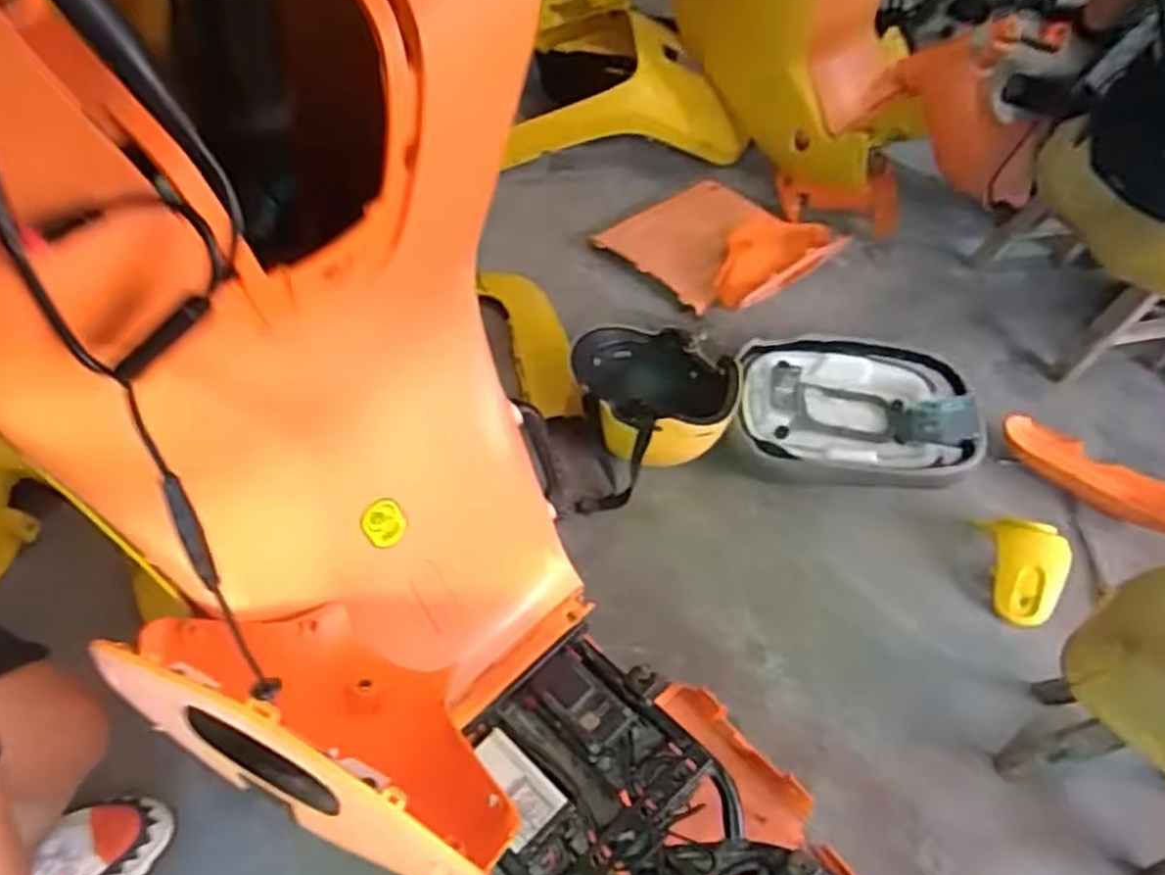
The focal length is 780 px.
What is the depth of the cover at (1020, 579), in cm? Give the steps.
Edges: (1025, 519), (1025, 628)
Actual size ≈ 15.7 cm
Size in the image = 628 - 519 = 109 px
Depth = focal length × actual size / size in the image = 780 × 15.7 / 109 = 112.3 cm
